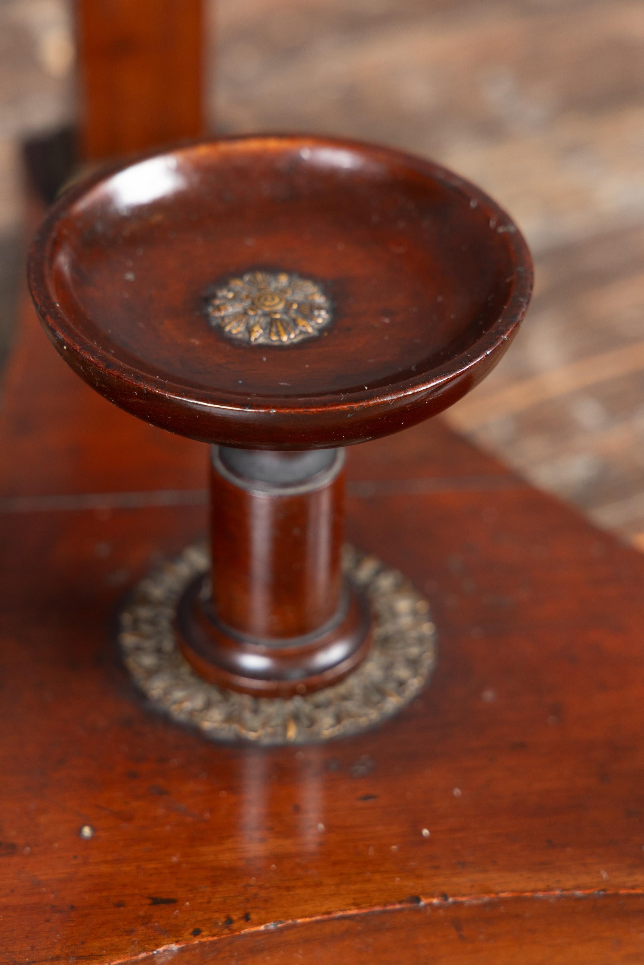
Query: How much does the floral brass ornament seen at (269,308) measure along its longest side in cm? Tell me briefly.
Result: It measures roughly 2.5 centimetres.
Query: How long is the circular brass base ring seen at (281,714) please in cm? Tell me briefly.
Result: It's 7.0 centimetres long.
